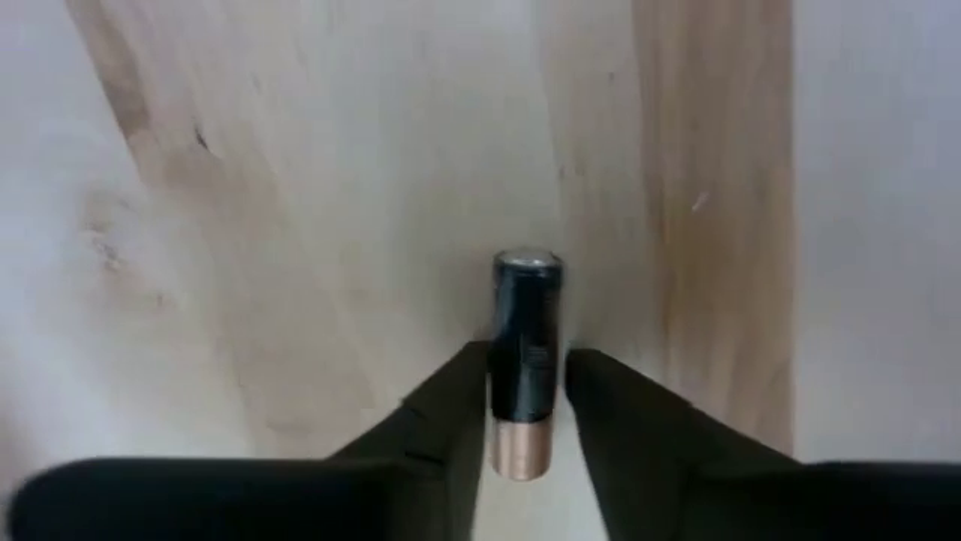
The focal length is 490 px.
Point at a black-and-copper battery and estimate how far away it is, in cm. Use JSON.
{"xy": [529, 268], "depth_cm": 9.4}
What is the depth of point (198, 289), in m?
0.11
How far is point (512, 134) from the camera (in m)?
0.09
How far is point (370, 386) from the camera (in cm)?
11.1
